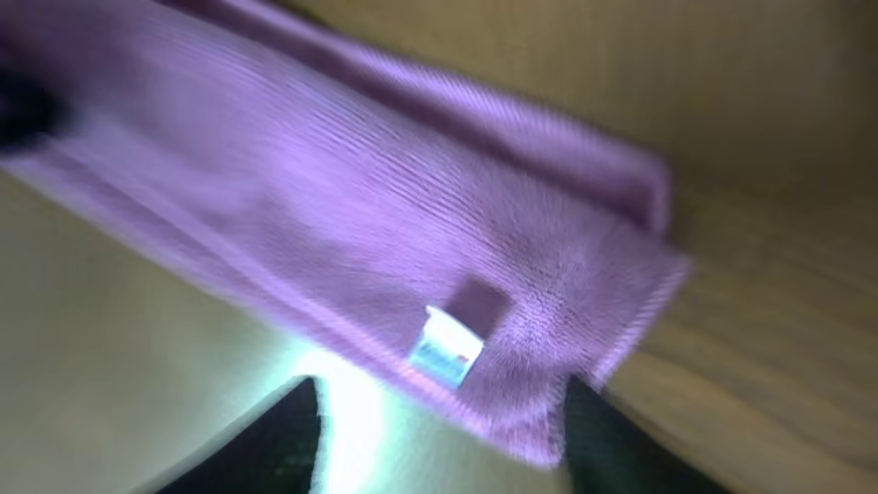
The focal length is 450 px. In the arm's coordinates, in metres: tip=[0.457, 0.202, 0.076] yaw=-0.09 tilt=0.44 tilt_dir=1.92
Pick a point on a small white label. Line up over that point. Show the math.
Small white label: pixel (446, 350)
Where the gripper would land: (477, 328)
Offset right in the picture ≈ -0.012 m
Offset up in the picture ≈ -0.010 m
Picture right, in the arm's axes = (cos(yaw), sin(yaw)) = (cos(-0.09), sin(-0.09)) = (0.996, -0.090)
Picture up, in the arm's axes = (-sin(yaw), cos(yaw)) = (0.090, 0.996)
Move = offset right · picture right + offset up · picture up = -0.012 · (0.996, -0.090) + (-0.010) · (0.090, 0.996) = (-0.013, -0.009) m
Goal = tip + move = (0.457, 0.202) + (-0.013, -0.009) = (0.444, 0.193) m
Distance to move = √((-0.013)² + (-0.009)²) = 0.016 m
Lined up before moving (within 0.02 m)? 0.016 < 0.02, so yes
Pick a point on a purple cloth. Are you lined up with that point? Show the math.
Purple cloth: pixel (343, 184)
Where the gripper would land: (477, 328)
Offset right in the picture ≈ -0.053 m
Offset up in the picture ≈ 0.056 m
Picture right, in the arm's axes = (cos(yaw), sin(yaw)) = (cos(-0.09), sin(-0.09)) = (0.996, -0.090)
Picture up, in the arm's axes = (-sin(yaw), cos(yaw)) = (0.090, 0.996)
Move = offset right · picture right + offset up · picture up = -0.053 · (0.996, -0.090) + 0.056 · (0.090, 0.996) = (-0.048, 0.061) m
Goal = tip + move = (0.457, 0.202) + (-0.048, 0.061) = (0.409, 0.263) m
Distance to move = √((-0.048)² + 0.061²) = 0.078 m
Lined up (within 0.02 m)? 0.078 ≥ 0.02, so no
